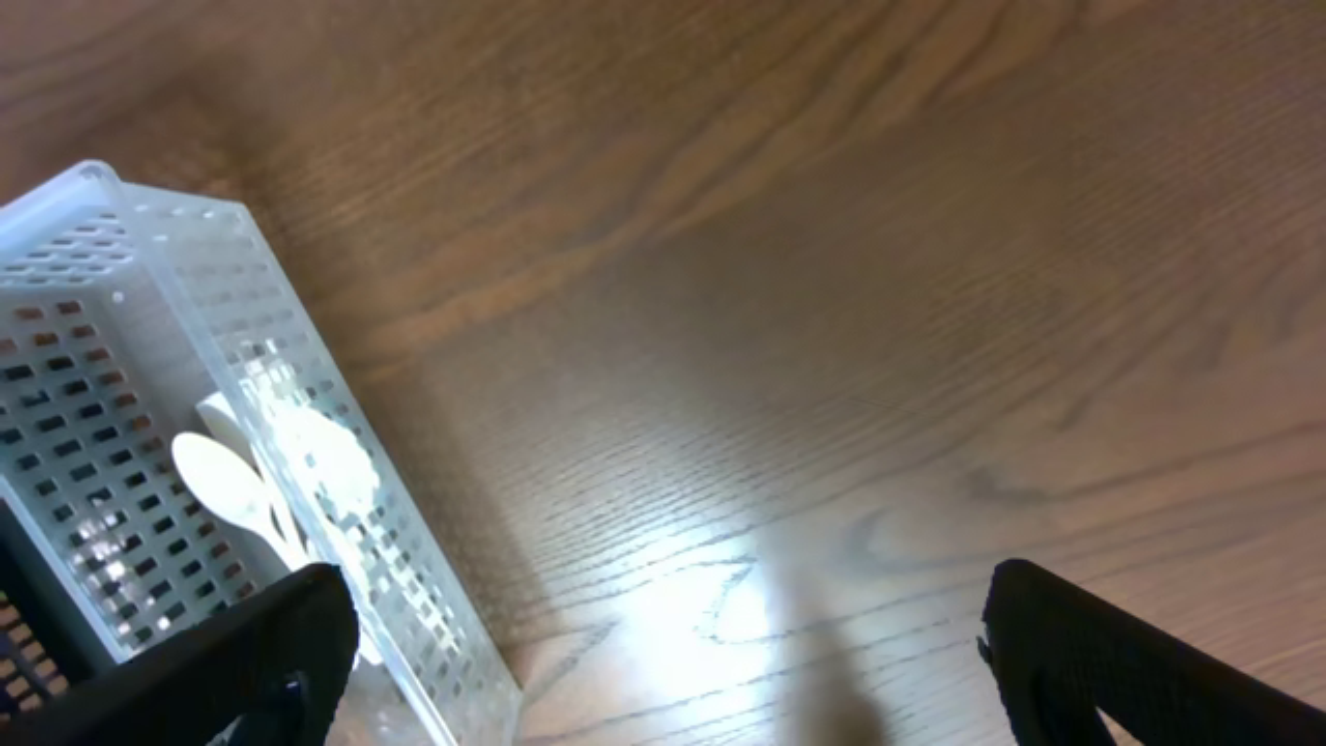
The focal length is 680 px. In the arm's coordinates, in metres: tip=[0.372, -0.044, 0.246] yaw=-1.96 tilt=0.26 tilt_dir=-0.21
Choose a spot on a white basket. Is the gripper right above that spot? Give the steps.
White basket: at (108, 247)
Spot straight below the gripper: (683, 353)
Error right in the picture: about -0.279 m
Error up in the picture: about 0.053 m
Picture right, in the arm's axes = (cos(yaw), sin(yaw)) = (cos(-1.96), sin(-1.96)) = (-0.379, -0.925)
Picture up, in the arm's axes = (-sin(yaw), cos(yaw)) = (0.925, -0.379)
Move = error right * picture right + error up * picture up = -0.279 * (-0.379, -0.925) + 0.053 * (0.925, -0.379) = (0.155, 0.238) m
New position = tip + move = (0.372, -0.044) + (0.155, 0.238) = (0.527, 0.194) m
Distance to move = sqrt(0.155^2 + 0.238^2) = 0.284 m
Lined up (within 0.02 m)? 0.284 >= 0.02, so no
